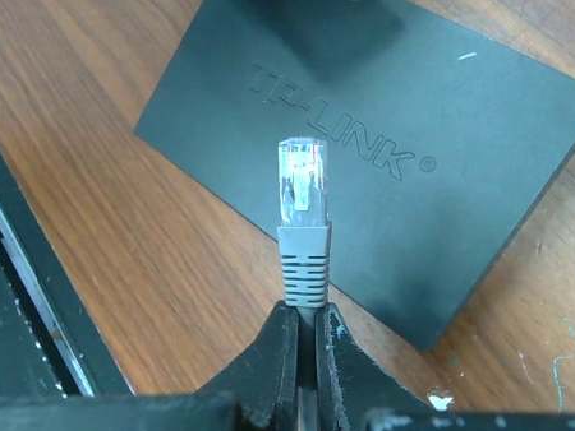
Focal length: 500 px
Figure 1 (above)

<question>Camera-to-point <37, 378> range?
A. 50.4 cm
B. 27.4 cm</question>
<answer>B</answer>
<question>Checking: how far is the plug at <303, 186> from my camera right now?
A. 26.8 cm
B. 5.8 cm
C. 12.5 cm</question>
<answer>C</answer>
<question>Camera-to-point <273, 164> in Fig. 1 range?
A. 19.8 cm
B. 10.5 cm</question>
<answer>A</answer>
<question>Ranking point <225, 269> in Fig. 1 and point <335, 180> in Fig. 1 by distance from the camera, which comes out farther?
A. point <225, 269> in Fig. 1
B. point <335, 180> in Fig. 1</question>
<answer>A</answer>
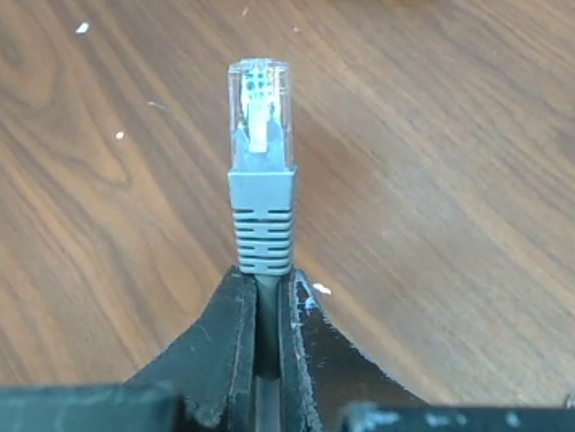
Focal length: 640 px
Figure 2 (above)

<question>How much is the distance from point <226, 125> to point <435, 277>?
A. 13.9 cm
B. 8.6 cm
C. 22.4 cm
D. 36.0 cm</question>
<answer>A</answer>
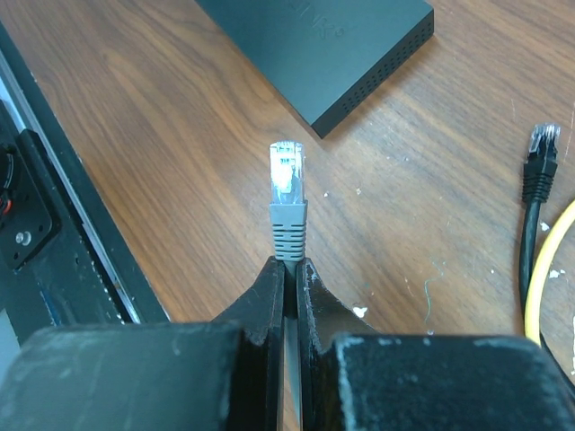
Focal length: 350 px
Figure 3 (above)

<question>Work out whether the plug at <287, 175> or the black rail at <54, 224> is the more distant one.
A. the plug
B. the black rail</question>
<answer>B</answer>
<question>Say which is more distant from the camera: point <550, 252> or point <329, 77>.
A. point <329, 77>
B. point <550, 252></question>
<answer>A</answer>
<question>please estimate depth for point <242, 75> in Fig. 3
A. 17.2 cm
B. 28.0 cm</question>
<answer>B</answer>
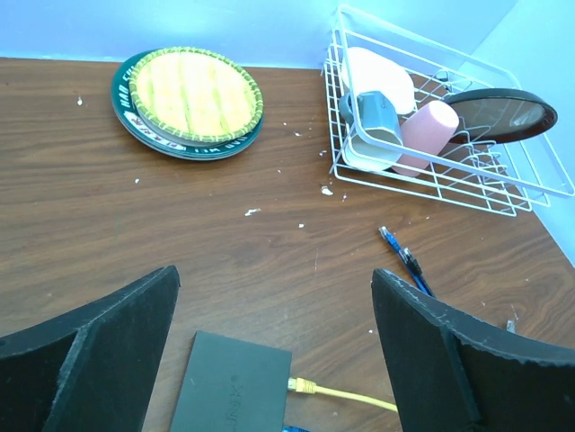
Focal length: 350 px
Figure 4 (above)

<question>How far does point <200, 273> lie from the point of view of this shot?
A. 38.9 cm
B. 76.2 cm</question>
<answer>A</answer>
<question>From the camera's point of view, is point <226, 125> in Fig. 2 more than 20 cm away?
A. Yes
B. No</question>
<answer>A</answer>
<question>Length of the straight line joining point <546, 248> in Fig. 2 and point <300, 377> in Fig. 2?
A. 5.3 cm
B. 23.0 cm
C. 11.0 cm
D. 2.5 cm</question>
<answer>B</answer>
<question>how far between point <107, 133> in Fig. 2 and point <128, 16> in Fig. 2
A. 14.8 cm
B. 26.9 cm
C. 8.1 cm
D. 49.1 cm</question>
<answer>C</answer>
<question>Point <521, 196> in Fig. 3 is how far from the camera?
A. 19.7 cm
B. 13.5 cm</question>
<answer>A</answer>
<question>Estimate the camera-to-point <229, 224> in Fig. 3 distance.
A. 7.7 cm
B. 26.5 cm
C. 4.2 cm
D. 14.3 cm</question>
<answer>B</answer>
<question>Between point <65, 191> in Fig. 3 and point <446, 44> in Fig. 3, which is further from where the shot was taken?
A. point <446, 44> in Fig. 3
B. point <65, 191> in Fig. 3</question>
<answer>B</answer>
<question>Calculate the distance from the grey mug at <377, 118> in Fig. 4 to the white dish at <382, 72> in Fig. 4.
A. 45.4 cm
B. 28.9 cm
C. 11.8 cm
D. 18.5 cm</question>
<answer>D</answer>
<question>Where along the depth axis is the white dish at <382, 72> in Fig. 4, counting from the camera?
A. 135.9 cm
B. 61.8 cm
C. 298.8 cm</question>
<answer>B</answer>
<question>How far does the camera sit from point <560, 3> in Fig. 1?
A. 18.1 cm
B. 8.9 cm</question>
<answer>A</answer>
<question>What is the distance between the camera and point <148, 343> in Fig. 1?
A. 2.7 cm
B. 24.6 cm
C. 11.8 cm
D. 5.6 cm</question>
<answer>B</answer>
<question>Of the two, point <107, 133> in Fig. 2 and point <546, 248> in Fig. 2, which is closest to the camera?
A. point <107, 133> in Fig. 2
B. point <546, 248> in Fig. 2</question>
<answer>B</answer>
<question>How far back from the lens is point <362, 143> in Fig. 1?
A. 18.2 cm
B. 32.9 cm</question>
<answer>A</answer>
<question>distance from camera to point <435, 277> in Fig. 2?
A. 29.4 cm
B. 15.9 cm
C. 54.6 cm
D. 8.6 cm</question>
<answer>A</answer>
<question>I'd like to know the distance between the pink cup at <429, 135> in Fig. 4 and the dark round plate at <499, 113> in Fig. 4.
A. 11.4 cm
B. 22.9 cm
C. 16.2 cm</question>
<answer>C</answer>
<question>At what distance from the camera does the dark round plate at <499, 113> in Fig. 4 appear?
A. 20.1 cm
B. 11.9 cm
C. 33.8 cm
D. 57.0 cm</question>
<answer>D</answer>
